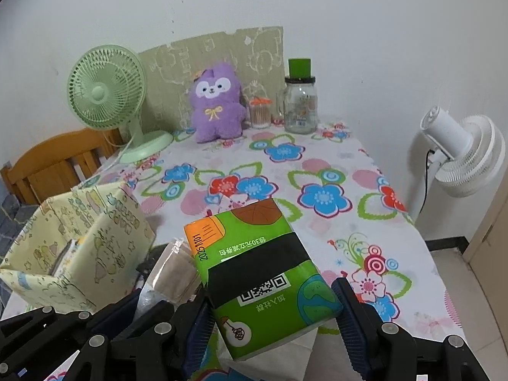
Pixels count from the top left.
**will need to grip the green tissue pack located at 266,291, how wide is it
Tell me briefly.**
About 4.9 centimetres.

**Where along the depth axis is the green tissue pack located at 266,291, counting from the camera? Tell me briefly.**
About 9.7 centimetres.

